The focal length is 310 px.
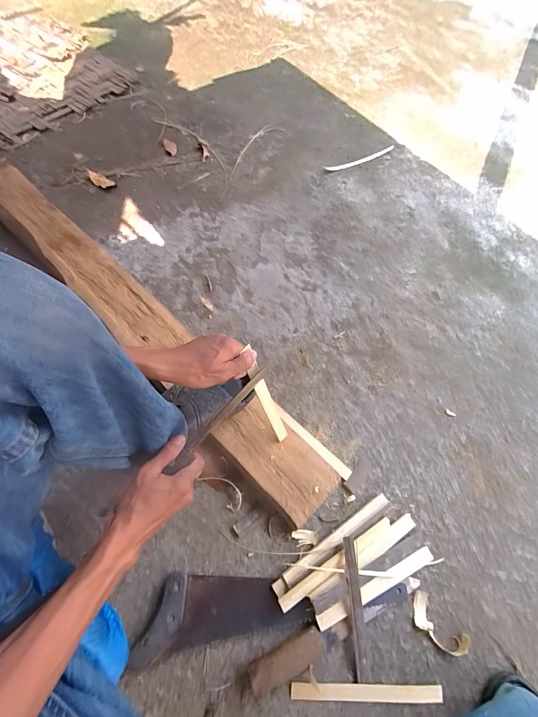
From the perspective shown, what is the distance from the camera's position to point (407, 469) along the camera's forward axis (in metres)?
0.615

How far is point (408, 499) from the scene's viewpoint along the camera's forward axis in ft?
1.933

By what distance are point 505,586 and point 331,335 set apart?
557 millimetres

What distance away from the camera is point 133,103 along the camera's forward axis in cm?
109.4

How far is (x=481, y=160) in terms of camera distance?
3.461 feet

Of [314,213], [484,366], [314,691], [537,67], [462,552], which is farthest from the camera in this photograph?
[537,67]

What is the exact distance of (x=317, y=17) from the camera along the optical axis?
1.418 meters

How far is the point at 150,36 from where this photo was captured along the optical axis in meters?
1.259

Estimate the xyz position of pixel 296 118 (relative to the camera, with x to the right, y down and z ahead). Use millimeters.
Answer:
(98, -842, 1088)

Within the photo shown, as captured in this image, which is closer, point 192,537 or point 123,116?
point 192,537

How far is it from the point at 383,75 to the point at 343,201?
2.470 ft

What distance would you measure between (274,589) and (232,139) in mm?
1237

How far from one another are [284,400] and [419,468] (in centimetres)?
29.9

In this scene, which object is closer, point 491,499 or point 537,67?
point 491,499

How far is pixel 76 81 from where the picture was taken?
1.095 meters

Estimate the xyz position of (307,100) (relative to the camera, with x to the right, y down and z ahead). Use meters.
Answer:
(0.146, -0.965, 1.162)

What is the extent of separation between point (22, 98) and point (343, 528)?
1.569m

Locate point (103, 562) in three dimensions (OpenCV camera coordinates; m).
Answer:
(-0.182, 0.224, 0.340)

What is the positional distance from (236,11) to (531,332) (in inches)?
68.57

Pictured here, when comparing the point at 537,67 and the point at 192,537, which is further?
the point at 537,67

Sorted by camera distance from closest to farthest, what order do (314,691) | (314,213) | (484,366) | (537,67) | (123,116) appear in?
(314,691), (484,366), (314,213), (123,116), (537,67)

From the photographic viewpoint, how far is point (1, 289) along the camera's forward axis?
0.159 metres

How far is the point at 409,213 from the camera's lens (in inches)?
35.95
